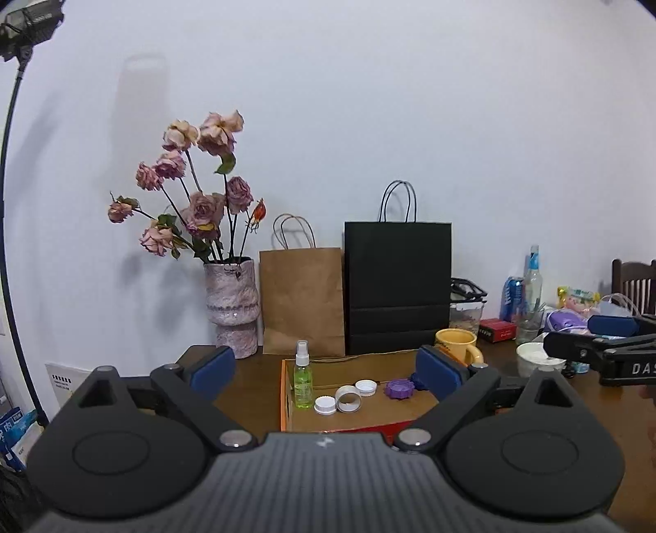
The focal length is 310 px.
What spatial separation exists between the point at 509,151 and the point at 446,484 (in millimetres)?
996

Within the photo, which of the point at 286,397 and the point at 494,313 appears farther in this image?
the point at 494,313

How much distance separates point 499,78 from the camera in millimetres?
727

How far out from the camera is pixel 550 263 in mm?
832

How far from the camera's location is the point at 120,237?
2.518 ft

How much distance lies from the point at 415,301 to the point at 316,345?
0.263m

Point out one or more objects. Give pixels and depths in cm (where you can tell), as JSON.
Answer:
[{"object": "white ring", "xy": [349, 400]}, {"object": "brown paper bag", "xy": [302, 301], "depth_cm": 74.9}, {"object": "green spray bottle", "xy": [302, 382], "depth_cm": 50.4}, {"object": "black paper bag", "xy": [396, 287], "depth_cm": 70.8}, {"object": "open cardboard box", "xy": [369, 361], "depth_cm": 59.1}, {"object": "purple lid", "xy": [399, 389], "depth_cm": 53.3}]

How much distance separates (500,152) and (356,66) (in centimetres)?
49.6

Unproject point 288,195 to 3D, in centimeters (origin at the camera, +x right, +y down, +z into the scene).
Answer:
(-9.8, -20.1, 77.4)

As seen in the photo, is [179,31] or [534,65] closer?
[179,31]

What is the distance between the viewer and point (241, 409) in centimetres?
50.7

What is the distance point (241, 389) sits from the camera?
57.9 cm

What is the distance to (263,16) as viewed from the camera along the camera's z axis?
2.210 ft

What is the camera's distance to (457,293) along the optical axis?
73.2 cm

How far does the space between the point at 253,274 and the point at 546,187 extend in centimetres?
94.8

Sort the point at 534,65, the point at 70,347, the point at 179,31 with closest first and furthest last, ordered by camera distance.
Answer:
the point at 179,31 < the point at 534,65 < the point at 70,347

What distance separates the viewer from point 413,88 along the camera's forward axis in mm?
733

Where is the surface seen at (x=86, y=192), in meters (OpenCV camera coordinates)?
(-0.772, -0.260, 0.735)
